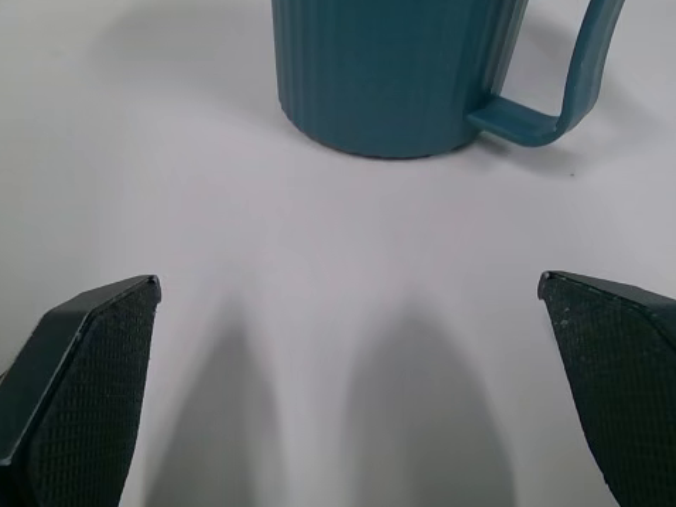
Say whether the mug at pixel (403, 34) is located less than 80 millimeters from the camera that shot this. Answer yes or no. no
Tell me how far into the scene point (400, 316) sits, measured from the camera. The camera is 13.9 centimeters from point (400, 316).
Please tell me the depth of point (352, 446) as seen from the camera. I'd say 11.5 centimeters.
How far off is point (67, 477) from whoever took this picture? The depth is 6.1 centimeters.
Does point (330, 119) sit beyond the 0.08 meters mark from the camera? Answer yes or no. yes
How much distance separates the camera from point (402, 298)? About 14.3 centimeters from the camera.
